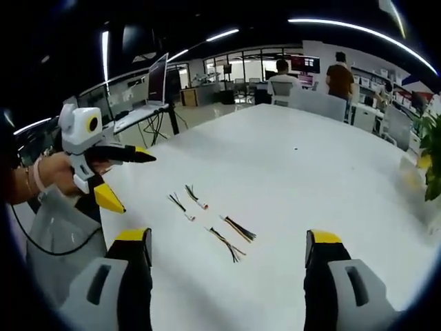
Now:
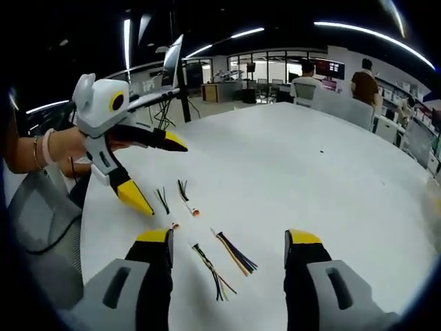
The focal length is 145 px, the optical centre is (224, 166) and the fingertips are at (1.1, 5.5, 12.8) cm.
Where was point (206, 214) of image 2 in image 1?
[214, 206]
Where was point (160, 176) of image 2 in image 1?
[169, 184]
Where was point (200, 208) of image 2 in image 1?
[208, 203]
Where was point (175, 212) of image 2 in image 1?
[190, 209]
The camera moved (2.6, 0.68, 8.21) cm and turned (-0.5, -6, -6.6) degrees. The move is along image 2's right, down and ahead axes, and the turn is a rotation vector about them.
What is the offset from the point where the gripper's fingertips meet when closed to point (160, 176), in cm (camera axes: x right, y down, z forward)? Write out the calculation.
Match in image 1: (169, 184)
Lens distortion: small
Corrected for the turn = (169, 184) rotated by (0.5, 6, 6.6) degrees = (184, 177)
Shift in x = 184 - 160 = 24 px
Pixels from centre = 184 - 224 = -40 px
Depth = (focal length * move right - pixels from centre * move ahead) / shift = (145 * 2.6 - (-40) * 8.21) / 24 = (377 - (-328.4)) / 24 = 705.4 / 24 = 29.4 cm
Right of the camera: about -13.8 cm
Down from the camera: about 2.3 cm
Offset = (right, down, depth) - fingertips = (-13.8, 2.3, 29.4) - (1.1, 5.5, 12.8) = (-14.9, -3.2, 16.6) cm
Would the fingertips close on that exact spot? no
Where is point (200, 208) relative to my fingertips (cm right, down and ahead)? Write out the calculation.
Match in image 1: (208, 203)
Lens distortion: small
Corrected for the turn = (208, 203) rotated by (0.5, 6, 6.6) degrees = (219, 200)
Shift in x = 219 - 200 = 19 px
Pixels from centre = 219 - 224 = -5 px
Depth = (focal length * move right - pixels from centre * move ahead) / shift = (145 * 2.6 - (-5) * 8.21) / 19 = (377 - (-41.05)) / 19 = 418.05 / 19 = 22.0 cm
Right of the camera: about -3.7 cm
Down from the camera: about 6.7 cm
Offset = (right, down, depth) - fingertips = (-3.7, 6.7, 22.0) - (1.1, 5.5, 12.8) = (-4.8, 1.2, 9.2) cm
Would the fingertips close on that exact spot? no
